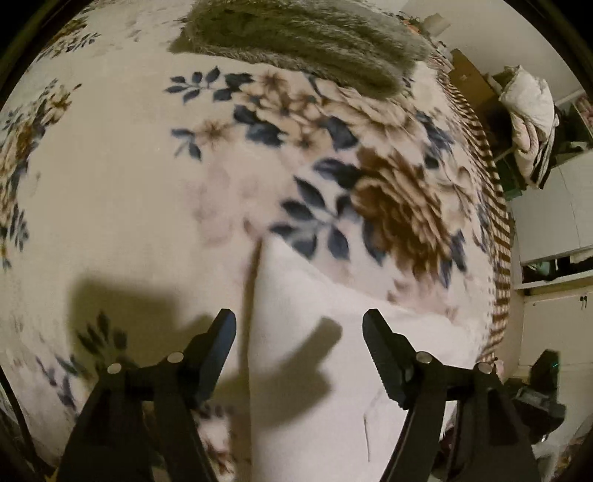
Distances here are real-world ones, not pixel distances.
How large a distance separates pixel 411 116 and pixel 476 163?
0.634 ft

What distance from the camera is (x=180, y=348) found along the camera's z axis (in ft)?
0.381

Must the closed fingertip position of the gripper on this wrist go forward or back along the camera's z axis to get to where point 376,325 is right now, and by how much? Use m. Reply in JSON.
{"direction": "back", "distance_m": 0.031}

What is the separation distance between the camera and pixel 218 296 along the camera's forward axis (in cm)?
13.2

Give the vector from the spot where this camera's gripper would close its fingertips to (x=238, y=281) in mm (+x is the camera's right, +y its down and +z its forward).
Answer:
(-40, -14, 9)

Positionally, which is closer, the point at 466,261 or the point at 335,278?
the point at 335,278

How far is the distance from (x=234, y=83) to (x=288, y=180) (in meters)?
0.117

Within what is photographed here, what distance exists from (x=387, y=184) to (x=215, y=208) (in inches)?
6.33

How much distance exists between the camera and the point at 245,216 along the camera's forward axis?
0.484ft

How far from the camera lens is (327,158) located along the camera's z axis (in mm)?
185

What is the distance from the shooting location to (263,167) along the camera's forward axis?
0.160 m

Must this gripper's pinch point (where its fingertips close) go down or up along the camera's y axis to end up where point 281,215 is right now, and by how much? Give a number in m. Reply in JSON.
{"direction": "up", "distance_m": 0.058}

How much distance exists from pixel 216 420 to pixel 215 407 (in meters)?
0.012

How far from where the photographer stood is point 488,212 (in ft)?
0.979

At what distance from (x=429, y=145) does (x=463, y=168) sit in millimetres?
94

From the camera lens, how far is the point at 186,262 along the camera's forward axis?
0.129m

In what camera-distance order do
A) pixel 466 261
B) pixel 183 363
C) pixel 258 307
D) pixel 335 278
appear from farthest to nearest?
pixel 466 261 → pixel 335 278 → pixel 258 307 → pixel 183 363

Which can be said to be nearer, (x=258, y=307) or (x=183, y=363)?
(x=183, y=363)

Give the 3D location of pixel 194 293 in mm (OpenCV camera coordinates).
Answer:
(-67, 27, 127)

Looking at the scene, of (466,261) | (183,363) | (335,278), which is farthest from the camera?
(466,261)

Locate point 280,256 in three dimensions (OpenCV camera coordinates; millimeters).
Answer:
(-14, 4, 139)

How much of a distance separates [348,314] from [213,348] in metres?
0.091

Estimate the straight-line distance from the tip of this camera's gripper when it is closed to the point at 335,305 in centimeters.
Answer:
2.4

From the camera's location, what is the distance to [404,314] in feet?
0.552

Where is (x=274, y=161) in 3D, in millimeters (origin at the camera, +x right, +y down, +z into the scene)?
(-22, -68, 165)

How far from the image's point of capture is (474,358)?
0.724ft

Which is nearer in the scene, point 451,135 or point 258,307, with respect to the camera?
point 258,307
